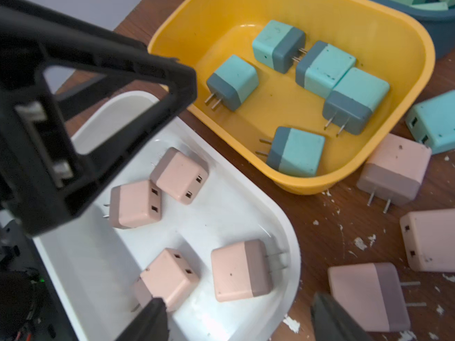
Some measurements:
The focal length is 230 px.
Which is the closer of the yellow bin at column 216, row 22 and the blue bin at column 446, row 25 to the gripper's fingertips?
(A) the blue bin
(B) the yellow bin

(A)

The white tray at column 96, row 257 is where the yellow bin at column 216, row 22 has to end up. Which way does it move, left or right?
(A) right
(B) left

(B)

